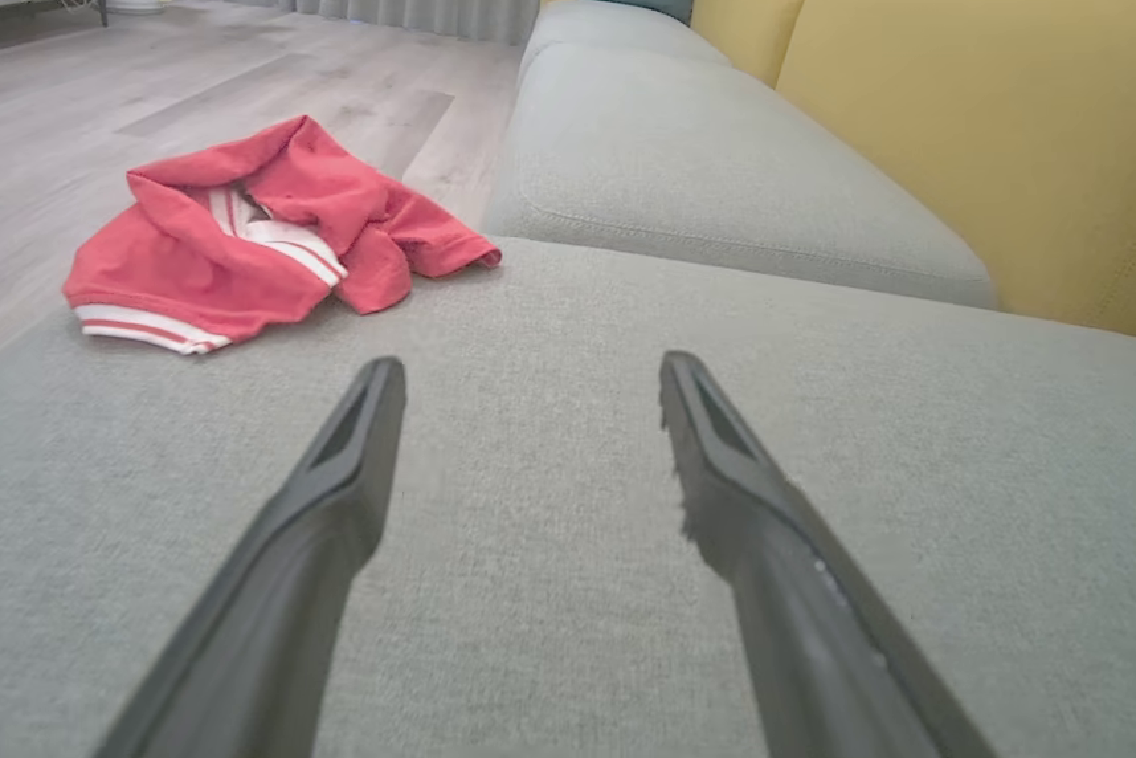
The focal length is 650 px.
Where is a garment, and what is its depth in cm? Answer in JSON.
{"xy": [268, 225], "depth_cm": 37.4}
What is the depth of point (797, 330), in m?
0.406
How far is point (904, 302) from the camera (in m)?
0.481
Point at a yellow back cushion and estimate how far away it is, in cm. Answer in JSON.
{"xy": [1108, 100], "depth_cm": 62.7}
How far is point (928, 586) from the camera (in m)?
0.246
